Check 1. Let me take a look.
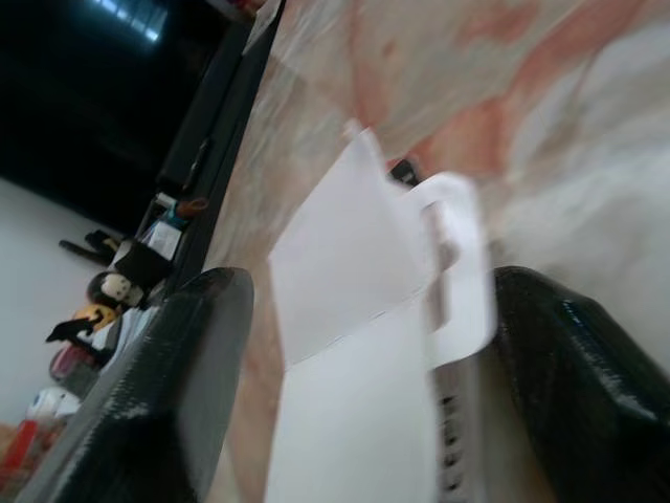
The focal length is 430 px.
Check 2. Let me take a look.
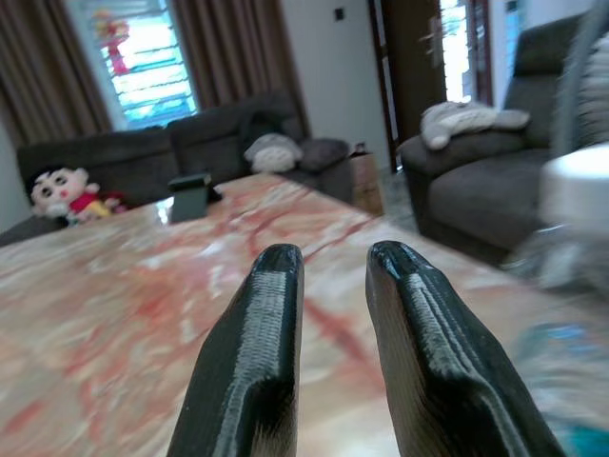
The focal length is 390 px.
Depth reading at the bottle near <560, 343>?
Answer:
211 millimeters
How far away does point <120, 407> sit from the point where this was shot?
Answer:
263 millimeters
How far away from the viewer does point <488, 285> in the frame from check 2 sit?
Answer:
294 millimeters
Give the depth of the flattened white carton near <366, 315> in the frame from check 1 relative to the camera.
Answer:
137 millimeters
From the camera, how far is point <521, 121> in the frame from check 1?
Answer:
135 millimeters
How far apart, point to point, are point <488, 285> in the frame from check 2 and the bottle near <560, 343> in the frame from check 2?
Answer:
86 millimeters
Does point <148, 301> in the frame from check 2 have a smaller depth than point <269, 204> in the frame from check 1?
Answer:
nope
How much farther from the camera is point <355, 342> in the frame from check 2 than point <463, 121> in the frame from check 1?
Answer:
114 millimeters
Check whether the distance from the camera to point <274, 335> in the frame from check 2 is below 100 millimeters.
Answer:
yep
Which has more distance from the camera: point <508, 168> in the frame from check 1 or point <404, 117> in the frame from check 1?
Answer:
point <404, 117> in the frame from check 1
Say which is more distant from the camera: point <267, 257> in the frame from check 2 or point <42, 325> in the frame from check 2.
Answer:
point <42, 325> in the frame from check 2
